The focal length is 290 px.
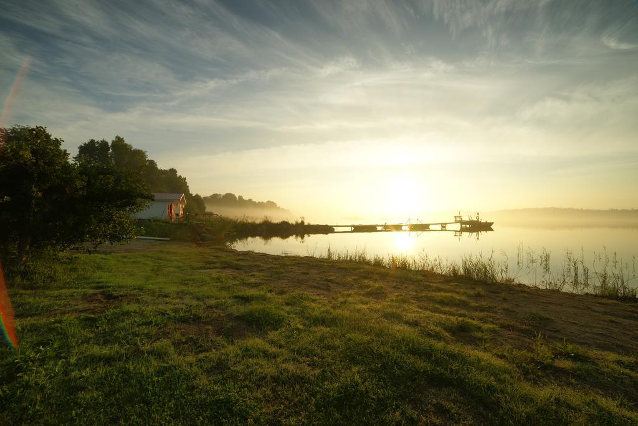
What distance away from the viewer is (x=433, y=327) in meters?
5.59

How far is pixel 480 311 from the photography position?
7035mm

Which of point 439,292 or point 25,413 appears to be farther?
point 439,292

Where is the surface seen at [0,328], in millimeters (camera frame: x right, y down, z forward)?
(-5244, 1900, 4746)

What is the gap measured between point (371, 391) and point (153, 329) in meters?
3.83

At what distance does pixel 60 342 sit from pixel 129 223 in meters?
5.12

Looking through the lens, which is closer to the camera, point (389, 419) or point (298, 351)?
point (389, 419)

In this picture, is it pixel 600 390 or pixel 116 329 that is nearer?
pixel 600 390

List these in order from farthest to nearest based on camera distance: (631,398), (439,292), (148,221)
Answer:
(148,221)
(439,292)
(631,398)

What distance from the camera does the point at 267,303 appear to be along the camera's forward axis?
662 cm

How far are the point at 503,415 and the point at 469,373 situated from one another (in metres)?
0.72

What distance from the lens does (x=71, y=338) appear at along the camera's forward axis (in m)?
4.51

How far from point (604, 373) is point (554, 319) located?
8.64 ft

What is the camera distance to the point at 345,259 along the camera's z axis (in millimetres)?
15117

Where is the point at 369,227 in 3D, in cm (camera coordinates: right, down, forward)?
(989, 291, 5606)

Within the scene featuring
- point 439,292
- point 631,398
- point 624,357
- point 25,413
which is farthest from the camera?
point 439,292

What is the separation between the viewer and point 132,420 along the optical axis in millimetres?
2947

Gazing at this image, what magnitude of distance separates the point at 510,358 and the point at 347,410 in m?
2.95

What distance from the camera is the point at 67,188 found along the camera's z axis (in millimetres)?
7426

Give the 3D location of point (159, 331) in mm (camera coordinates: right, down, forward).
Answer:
(-2778, 2058, 5004)

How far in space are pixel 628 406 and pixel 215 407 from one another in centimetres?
481

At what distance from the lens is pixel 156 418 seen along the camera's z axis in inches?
118

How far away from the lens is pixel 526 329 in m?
5.83
